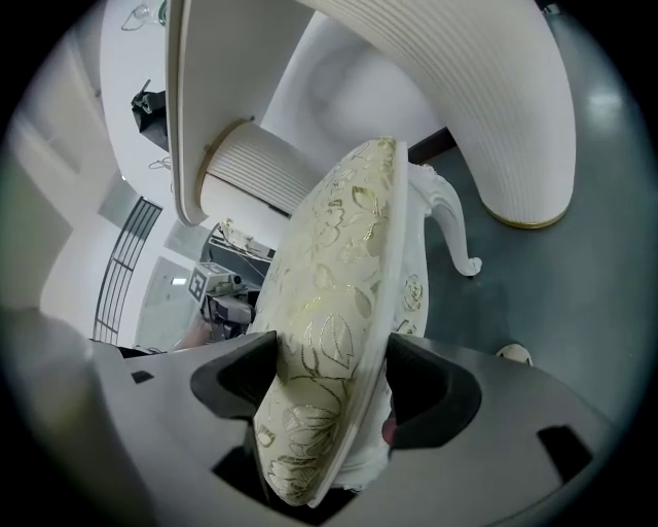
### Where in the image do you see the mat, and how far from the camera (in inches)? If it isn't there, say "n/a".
n/a

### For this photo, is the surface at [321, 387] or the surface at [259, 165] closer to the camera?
The surface at [321, 387].

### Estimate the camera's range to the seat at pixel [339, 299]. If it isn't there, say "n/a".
Around 3.2 inches.

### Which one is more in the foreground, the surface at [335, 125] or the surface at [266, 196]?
The surface at [266, 196].

